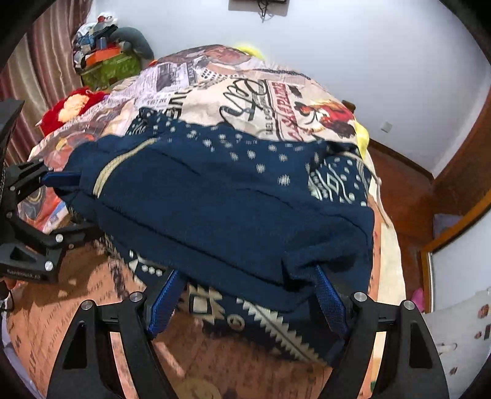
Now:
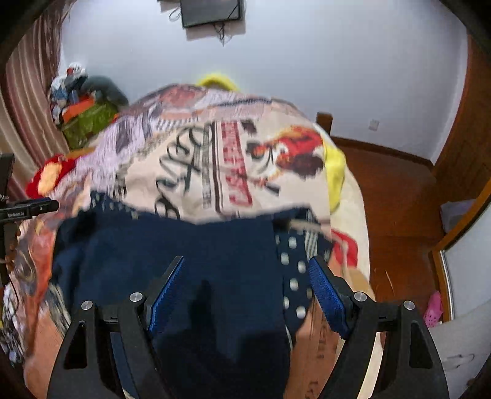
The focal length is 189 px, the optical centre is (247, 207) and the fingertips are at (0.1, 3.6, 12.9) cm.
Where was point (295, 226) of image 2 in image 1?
[348, 155]
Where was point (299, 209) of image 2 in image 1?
[351, 144]
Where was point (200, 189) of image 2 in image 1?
[263, 121]
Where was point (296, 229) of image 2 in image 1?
[349, 157]
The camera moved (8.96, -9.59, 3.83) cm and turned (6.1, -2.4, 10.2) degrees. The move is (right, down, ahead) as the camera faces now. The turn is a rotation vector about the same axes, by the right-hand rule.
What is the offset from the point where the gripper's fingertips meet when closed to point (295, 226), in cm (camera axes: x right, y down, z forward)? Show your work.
In image 1: (348, 155)
Lens distortion: too large to triangulate
Depth by eye: about 19.5 cm
Right of the camera: about 5.1 cm
Down from the camera: about 2.0 cm
From the fingertips = (right, down, depth) - fingertips = (5.1, 2.0, 19.5) - (0.1, 3.6, 12.9) = (5.0, -1.6, 6.6) cm
Between the fingers? no
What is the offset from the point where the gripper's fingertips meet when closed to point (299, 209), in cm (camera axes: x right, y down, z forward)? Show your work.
In image 1: (351, 144)
Lens distortion: too large to triangulate
Depth by eye: about 20.4 cm
Right of the camera = (x - centre x) * depth / focal length = (299 - 247) * 20.4 / 189 = 5.6 cm
Down from the camera = (y - centre y) * depth / focal length = (209 - 207) * 20.4 / 189 = 0.2 cm
From the fingertips = (right, down, depth) - fingertips = (5.6, 0.2, 20.4) - (0.1, 3.6, 12.9) = (5.5, -3.4, 7.5) cm
Between the fingers? no
